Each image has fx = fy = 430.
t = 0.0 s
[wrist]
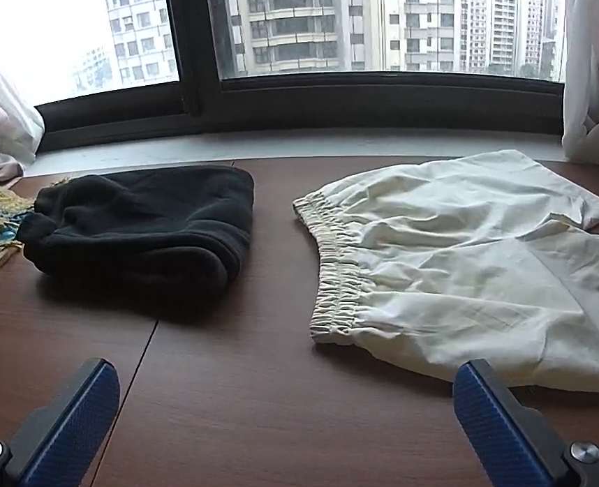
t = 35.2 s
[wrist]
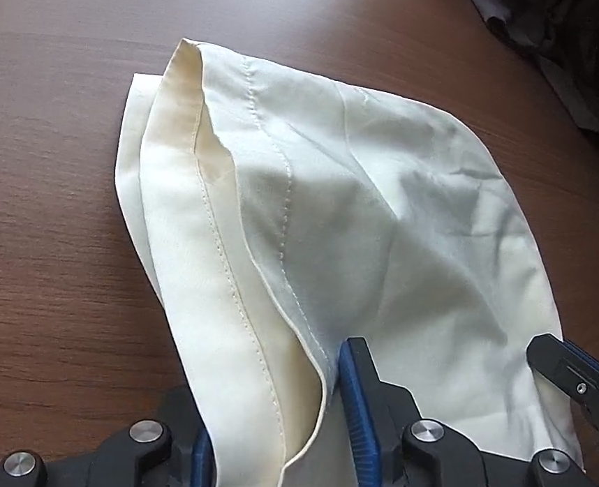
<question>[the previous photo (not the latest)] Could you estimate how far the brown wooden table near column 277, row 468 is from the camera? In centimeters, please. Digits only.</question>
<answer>28</answer>
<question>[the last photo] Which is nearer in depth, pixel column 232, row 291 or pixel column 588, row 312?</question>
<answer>pixel column 232, row 291</answer>
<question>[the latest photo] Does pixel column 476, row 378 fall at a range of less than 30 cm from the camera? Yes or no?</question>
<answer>Yes</answer>
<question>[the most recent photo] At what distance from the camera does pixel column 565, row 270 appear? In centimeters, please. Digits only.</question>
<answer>30</answer>
